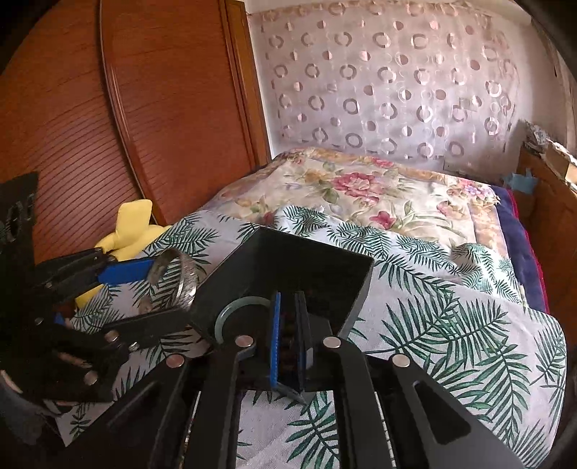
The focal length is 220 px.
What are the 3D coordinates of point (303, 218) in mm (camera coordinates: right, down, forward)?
(52, -84, 756)

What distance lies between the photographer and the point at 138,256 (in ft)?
1.10

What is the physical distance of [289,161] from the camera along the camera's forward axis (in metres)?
1.21

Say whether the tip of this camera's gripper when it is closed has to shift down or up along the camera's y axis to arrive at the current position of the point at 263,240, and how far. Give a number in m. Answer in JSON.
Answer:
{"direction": "up", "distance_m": 0.040}

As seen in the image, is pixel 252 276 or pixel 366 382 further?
pixel 252 276

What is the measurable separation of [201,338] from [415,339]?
214mm

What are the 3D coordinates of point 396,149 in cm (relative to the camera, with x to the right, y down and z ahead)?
(94.3, -81.4, 163.3)

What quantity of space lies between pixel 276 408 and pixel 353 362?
0.418ft

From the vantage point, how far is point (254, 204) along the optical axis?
88.4 centimetres

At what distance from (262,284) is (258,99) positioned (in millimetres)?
2162

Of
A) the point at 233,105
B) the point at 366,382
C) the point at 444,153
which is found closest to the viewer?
the point at 366,382

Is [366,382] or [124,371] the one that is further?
[124,371]

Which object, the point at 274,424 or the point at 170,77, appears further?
the point at 170,77

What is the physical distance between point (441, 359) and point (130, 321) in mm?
237

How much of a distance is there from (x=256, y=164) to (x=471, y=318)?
138.8 cm

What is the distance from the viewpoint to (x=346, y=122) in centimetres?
171.0

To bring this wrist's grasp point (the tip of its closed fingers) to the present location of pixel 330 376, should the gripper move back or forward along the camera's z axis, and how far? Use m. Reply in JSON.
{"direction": "back", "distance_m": 0.063}

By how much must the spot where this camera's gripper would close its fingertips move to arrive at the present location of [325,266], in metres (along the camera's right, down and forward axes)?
(0.035, -0.014, 0.082)

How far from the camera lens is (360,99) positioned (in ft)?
4.95

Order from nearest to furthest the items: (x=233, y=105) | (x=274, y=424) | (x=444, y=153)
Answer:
(x=274, y=424)
(x=233, y=105)
(x=444, y=153)

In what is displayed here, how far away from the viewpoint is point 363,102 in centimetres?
151.6

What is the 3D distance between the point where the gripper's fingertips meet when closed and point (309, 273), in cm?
10.1

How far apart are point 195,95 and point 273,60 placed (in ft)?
4.29

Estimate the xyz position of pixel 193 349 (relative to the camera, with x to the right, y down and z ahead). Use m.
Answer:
(-0.097, 0.110, 0.196)

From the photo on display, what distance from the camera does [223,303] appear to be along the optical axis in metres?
0.21

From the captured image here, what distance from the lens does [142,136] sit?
66.6 centimetres

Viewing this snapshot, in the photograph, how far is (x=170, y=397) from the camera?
4.8cm
